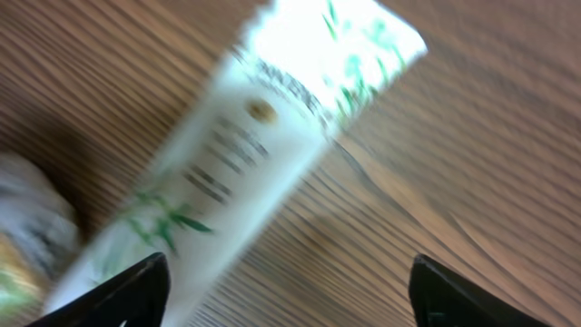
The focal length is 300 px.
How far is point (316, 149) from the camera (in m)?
0.151
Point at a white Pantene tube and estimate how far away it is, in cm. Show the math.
Position in the image: (325, 50)
Edge pixels: (181, 126), (275, 209)
Span in the image = sqrt((275 - 181)^2 + (209 - 126)^2) = 125 px
Actual span: about 6.2 cm
Depth = focal length * actual span / span in the image = 300 * 6.2 / 125 = 14.9 cm
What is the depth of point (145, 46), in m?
0.142
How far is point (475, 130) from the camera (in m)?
0.160
